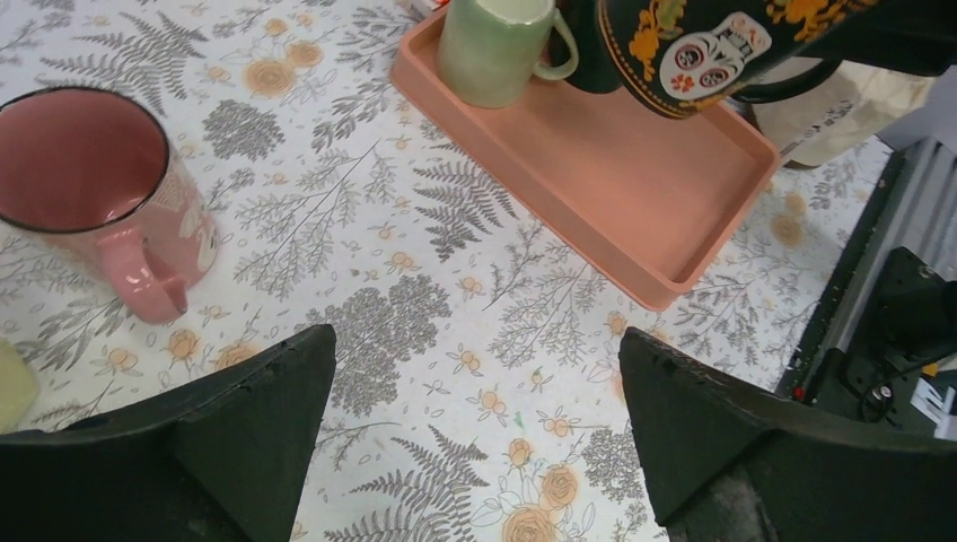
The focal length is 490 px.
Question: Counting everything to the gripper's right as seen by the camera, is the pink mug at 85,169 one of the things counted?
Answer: No.

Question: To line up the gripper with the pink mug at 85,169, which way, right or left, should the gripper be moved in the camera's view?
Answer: Left.

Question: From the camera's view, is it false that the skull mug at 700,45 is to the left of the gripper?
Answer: Yes.

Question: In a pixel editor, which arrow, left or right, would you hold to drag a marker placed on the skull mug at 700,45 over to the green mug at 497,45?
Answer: Left.

